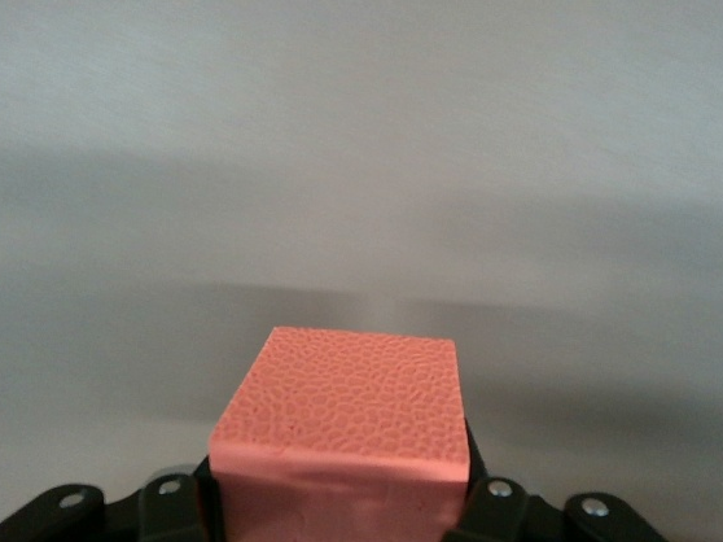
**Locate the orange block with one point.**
column 349, row 446

